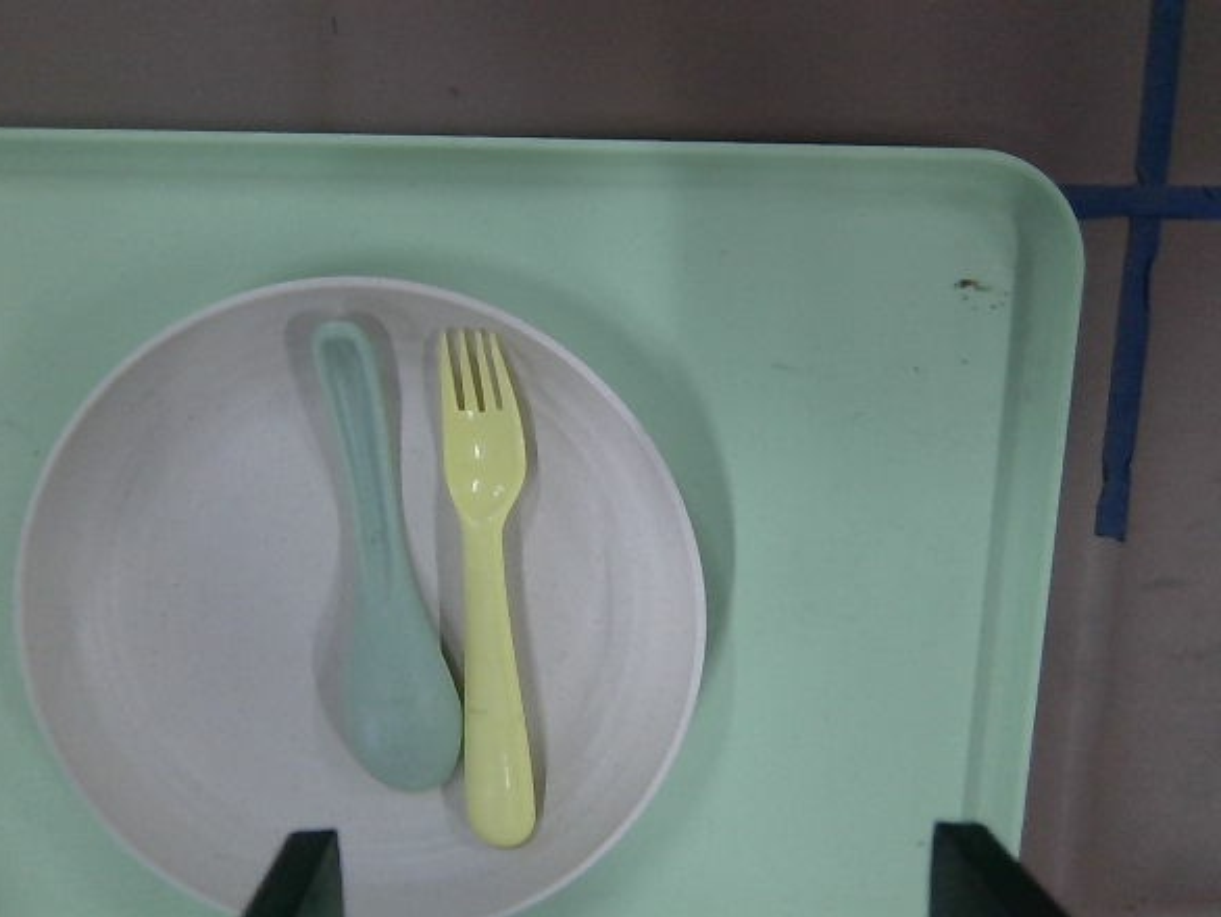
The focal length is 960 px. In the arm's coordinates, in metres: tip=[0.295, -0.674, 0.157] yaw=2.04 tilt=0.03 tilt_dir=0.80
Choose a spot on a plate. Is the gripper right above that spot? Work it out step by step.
Plate: at (186, 557)
Spot straight below the gripper: (594, 629)
Offset right in the picture: about -0.126 m
Offset up in the picture: about 0.026 m
Picture right, in the arm's axes = (cos(yaw), sin(yaw)) = (cos(2.04), sin(2.04)) = (-0.452, 0.892)
Picture up, in the arm's axes = (-sin(yaw), cos(yaw)) = (-0.892, -0.452)
Move = offset right * picture right + offset up * picture up = -0.126 * (-0.452, 0.892) + 0.026 * (-0.892, -0.452) = (0.034, -0.124) m
New position = tip + move = (0.295, -0.674) + (0.034, -0.124) = (0.329, -0.798) m
Length of the move = sqrt(0.034^2 + (-0.124)^2) = 0.129 m
Lined up (within 0.02 m)? 0.129 >= 0.02, so no
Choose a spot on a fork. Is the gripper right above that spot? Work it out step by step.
Fork: at (482, 417)
Spot straight below the gripper: (594, 629)
Offset right in the picture: about -0.033 m
Offset up in the picture: about 0.067 m
Picture right, in the arm's axes = (cos(yaw), sin(yaw)) = (cos(2.04), sin(2.04)) = (-0.452, 0.892)
Picture up, in the arm's axes = (-sin(yaw), cos(yaw)) = (-0.892, -0.452)
Move = offset right * picture right + offset up * picture up = -0.033 * (-0.452, 0.892) + 0.067 * (-0.892, -0.452) = (-0.045, -0.060) m
New position = tip + move = (0.295, -0.674) + (-0.045, -0.060) = (0.250, -0.734) m
Length of the move = sqrt((-0.045)^2 + (-0.060)^2) = 0.075 m
Lined up (within 0.02 m)? 0.075 >= 0.02, so no
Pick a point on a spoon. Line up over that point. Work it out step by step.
Spoon: at (399, 707)
Spot straight below the gripper: (594, 629)
Offset right in the picture: about -0.062 m
Offset up in the picture: about -0.023 m
Picture right, in the arm's axes = (cos(yaw), sin(yaw)) = (cos(2.04), sin(2.04)) = (-0.452, 0.892)
Picture up, in the arm's axes = (-sin(yaw), cos(yaw)) = (-0.892, -0.452)
Move = offset right * picture right + offset up * picture up = -0.062 * (-0.452, 0.892) + (-0.023) * (-0.892, -0.452) = (0.049, -0.045) m
New position = tip + move = (0.295, -0.674) + (0.049, -0.045) = (0.344, -0.719) m
Length of the move = sqrt(0.049^2 + (-0.045)^2) = 0.067 m
Already lined up (within 0.02 m)? 0.067 >= 0.02, so no
